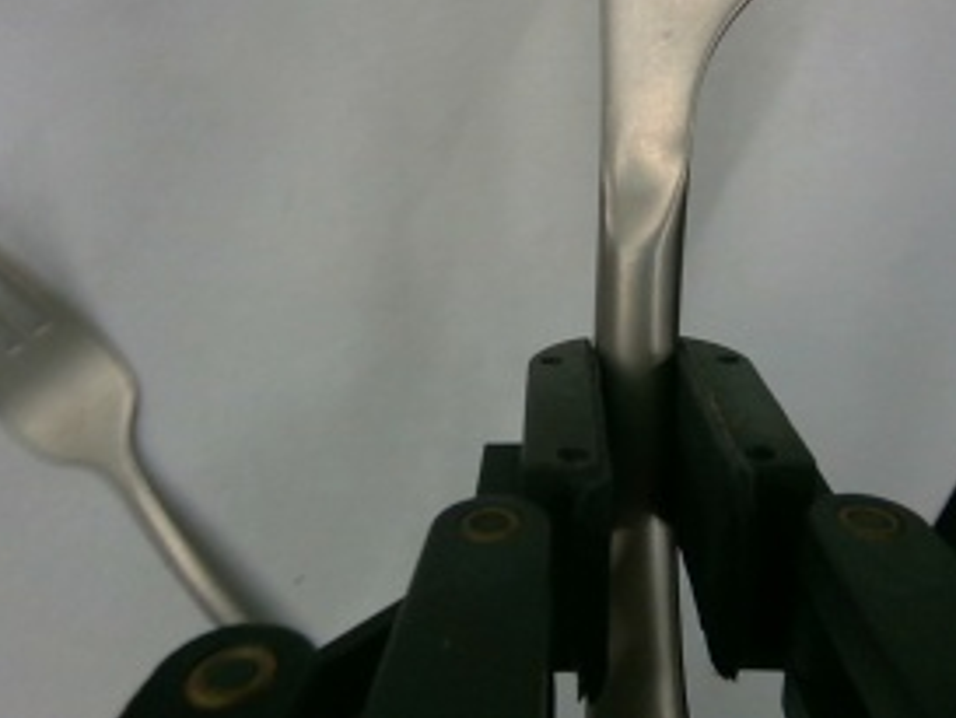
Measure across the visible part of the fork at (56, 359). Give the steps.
Physical size ~ 2.4 cm
Opposite edges: (3, 422), (90, 321)
Size in the image = sqrt((90 - 3)**2 + (422 - 321)**2) = 133 px
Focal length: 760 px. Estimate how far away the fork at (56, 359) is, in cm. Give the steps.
Distance = focal length * physical size / size in the image = 760 * 2.4 / 133 = 13.7 cm
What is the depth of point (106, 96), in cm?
14.1
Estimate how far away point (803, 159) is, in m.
0.154
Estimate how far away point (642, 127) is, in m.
0.086
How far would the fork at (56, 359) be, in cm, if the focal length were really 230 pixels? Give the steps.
Distance = focal length * physical size / size in the image = 230 * 2.4 / 133 = 4.2 cm
